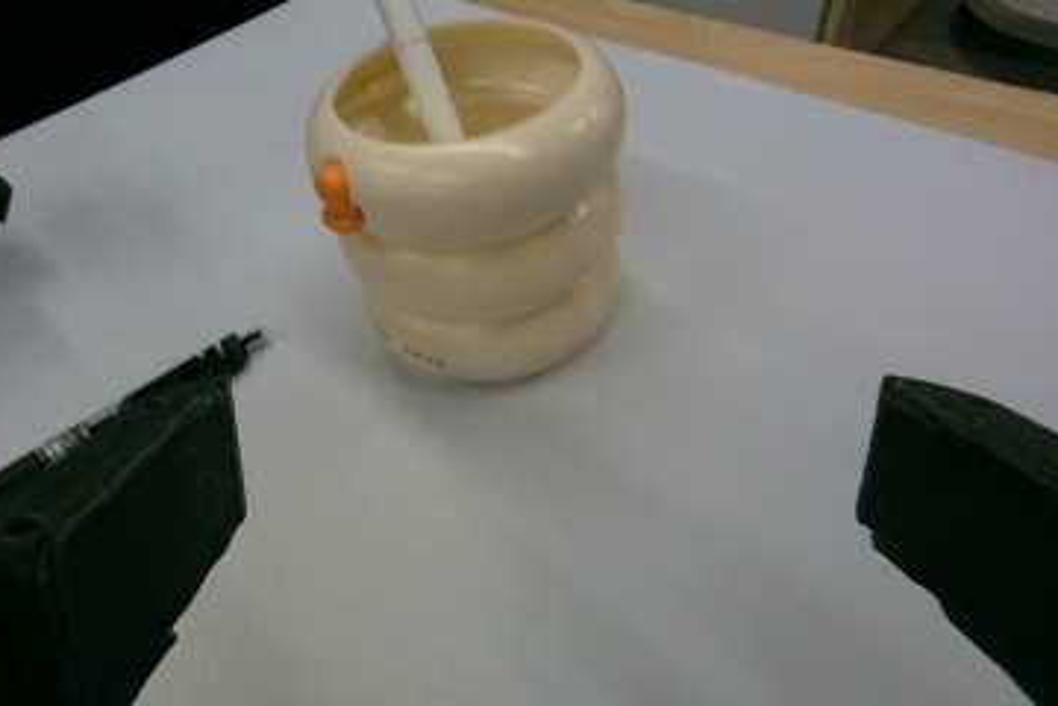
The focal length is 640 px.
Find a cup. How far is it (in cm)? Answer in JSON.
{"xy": [474, 222], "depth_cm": 17.8}
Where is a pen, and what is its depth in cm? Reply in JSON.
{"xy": [224, 360], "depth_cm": 26.0}
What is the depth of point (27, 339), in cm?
29.7
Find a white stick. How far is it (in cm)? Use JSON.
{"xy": [407, 45], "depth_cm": 21.1}
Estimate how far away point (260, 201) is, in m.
0.34
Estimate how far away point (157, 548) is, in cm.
7.1
